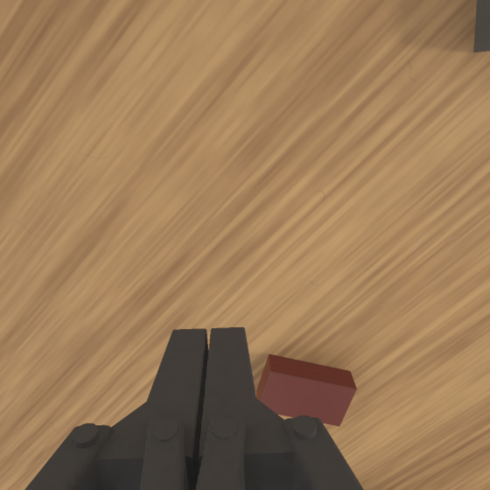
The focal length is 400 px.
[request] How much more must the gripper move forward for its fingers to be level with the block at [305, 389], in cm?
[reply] 10.2 cm
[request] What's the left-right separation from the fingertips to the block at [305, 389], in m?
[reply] 0.050 m to the right
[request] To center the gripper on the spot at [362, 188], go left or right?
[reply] right
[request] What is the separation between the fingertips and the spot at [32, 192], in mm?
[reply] 165 mm
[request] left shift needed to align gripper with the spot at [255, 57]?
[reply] no
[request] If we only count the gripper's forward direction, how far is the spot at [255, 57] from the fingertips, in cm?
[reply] 12.6 cm
